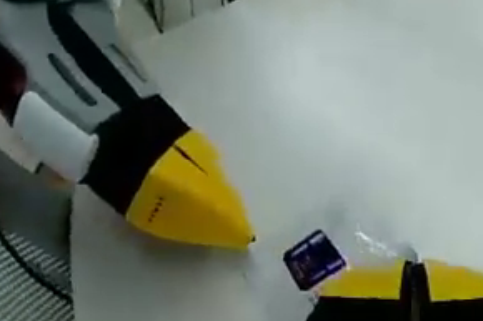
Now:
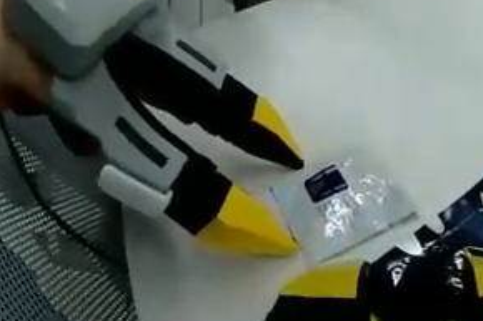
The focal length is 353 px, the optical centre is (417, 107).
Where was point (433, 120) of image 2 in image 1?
[449, 155]
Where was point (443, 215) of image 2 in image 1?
hidden
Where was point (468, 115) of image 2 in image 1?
out of view
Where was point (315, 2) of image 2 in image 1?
out of view
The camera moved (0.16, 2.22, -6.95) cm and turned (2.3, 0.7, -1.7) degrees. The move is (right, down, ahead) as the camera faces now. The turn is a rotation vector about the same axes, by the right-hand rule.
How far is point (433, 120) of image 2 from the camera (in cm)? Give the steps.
Match in image 1: (449, 155)
Lens distortion: small
With the camera's turn undone = (449, 155) rotated by (-2.3, -0.7, 1.7) degrees = (443, 170)
Disparity in y = 170 - 120 = 50 px
Pixels from centre = 170 - 107 = 63 px
Depth = (focal length × move down - pixels from centre × move ahead) / disparity = (353 × 2.22 - 63 × (-6.95)) / 50 = (783.66 - (-437.85)) / 50 = 1221.51 / 50 = 24.4 cm
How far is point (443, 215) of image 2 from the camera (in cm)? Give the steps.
Match in image 1: hidden, so can't triangulate
Estimated depth ≈ 17.6 cm
